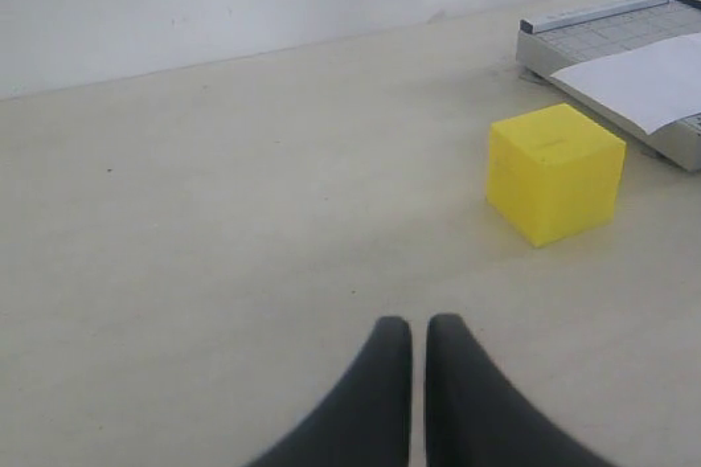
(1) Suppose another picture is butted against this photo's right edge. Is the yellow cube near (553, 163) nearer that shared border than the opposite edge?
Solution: yes
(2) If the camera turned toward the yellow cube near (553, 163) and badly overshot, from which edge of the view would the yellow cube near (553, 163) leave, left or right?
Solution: left
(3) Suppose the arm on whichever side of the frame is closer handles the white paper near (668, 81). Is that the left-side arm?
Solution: no
